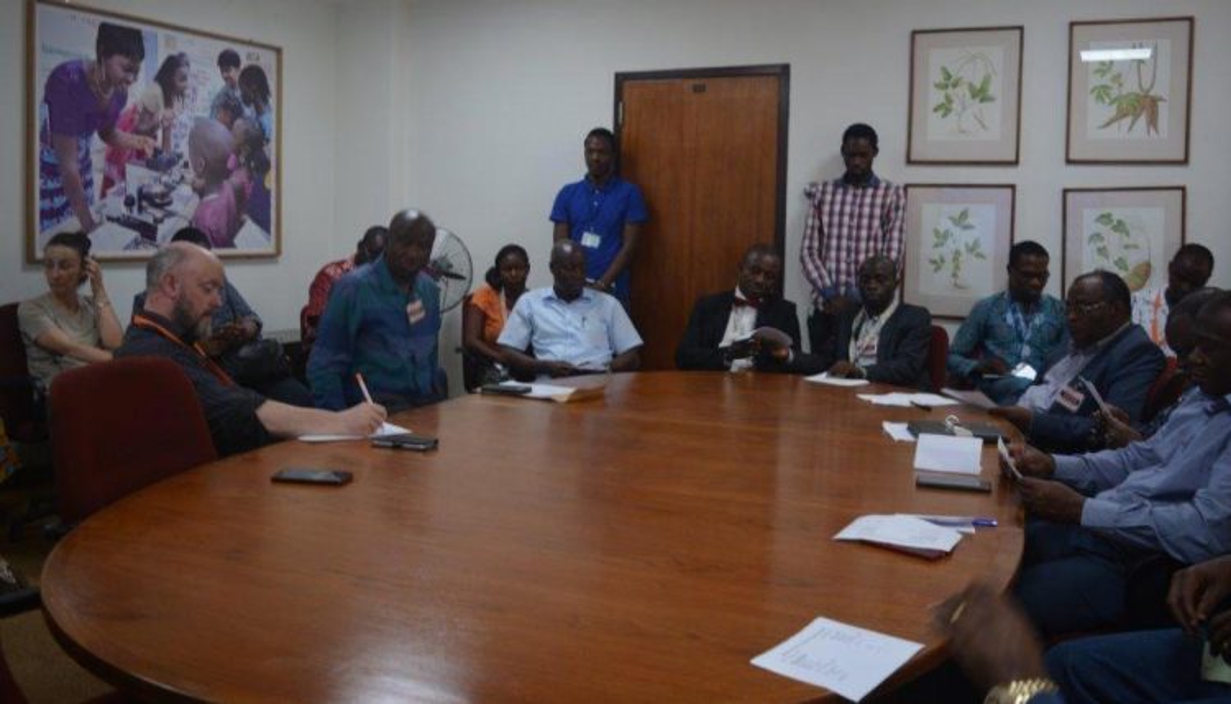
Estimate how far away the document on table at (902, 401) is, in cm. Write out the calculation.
Edges: (857, 397), (957, 402)
Physical size parallel to the image plane ≈ 34.2 cm
Apparent size = √((957 − 857)² + (402 − 397)²) = 100 px
Focal length ≈ 1070 px
Depth = focal length × physical size / apparent size = 1070 × 34.2 / 100 = 365.9 cm
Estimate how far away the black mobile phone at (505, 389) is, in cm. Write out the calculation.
Edges: (480, 387), (531, 390)
Physical size parallel to the image plane ≈ 17.1 cm
Apparent size = √((531 − 480)² + (390 − 387)²) = 51 px
Depth = focal length × physical size / apparent size = 1070 × 17.1 / 51 = 358.8 cm
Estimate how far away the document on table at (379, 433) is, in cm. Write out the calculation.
Edges: (297, 438), (406, 427)
Physical size parallel to the image plane ≈ 27.6 cm
Apparent size = √((406 − 297)² + (438 − 427)²) = 110 px
Depth = focal length × physical size / apparent size = 1070 × 27.6 / 110 = 268.5 cm
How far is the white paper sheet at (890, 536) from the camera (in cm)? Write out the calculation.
Edges: (850, 522), (960, 543)
Physical size parallel to the image plane ≈ 20.0 cm
Apparent size = √((960 − 850)² + (543 − 522)²) = 112 px
Depth = focal length × physical size / apparent size = 1070 × 20.0 / 112 = 191.1 cm
